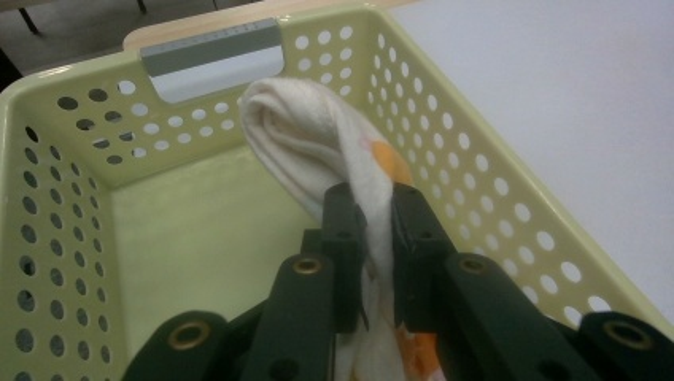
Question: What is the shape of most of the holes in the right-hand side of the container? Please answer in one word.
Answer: Round

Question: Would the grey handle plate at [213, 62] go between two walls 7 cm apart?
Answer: Yes.

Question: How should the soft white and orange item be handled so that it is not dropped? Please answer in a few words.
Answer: Keep it firmly pinched.

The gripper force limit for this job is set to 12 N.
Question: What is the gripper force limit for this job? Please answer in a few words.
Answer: 12 N

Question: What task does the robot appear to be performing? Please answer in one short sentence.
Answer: The gripper is moving a cloth into or out of a basket.

